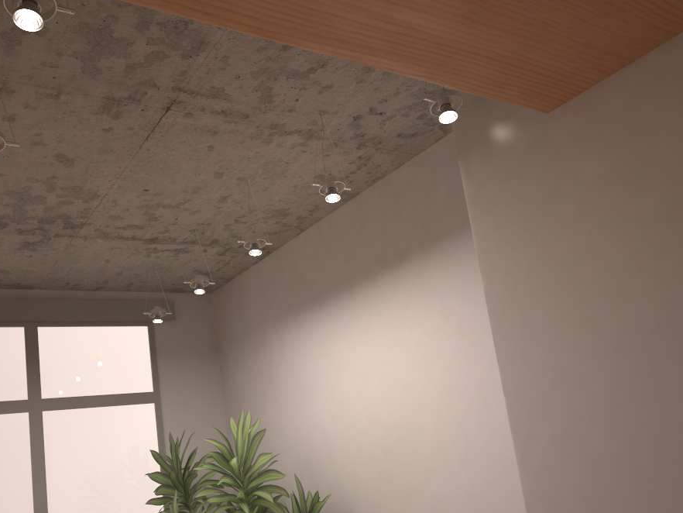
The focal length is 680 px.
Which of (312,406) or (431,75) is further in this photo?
(312,406)

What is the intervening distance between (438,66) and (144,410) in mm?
4550

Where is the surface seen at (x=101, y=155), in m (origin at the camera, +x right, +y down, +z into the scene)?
(-1.25, -0.52, 3.61)

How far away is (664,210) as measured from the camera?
2153mm

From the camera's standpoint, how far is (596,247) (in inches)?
92.0

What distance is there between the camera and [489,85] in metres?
2.29

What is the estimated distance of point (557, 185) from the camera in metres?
2.49

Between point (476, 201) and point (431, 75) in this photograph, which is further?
point (476, 201)

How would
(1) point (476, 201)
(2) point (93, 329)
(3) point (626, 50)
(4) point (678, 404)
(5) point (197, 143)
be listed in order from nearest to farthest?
1. (4) point (678, 404)
2. (3) point (626, 50)
3. (1) point (476, 201)
4. (5) point (197, 143)
5. (2) point (93, 329)

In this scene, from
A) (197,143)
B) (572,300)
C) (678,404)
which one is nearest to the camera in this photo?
(678,404)

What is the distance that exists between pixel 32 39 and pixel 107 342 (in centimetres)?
357

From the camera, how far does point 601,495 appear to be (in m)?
2.25

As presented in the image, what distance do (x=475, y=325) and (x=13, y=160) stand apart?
2.56 metres

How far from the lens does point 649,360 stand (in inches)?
84.7

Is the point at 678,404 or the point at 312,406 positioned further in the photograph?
the point at 312,406

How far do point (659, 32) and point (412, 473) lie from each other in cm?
281

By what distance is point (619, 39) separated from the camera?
7.03ft

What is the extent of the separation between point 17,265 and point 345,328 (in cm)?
246

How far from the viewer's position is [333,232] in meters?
4.88

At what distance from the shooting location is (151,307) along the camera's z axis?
239 inches

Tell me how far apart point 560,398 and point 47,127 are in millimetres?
2584

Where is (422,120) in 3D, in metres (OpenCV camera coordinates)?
(0.44, -0.73, 3.78)

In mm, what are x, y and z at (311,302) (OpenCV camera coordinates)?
(-222, 344, 5070)
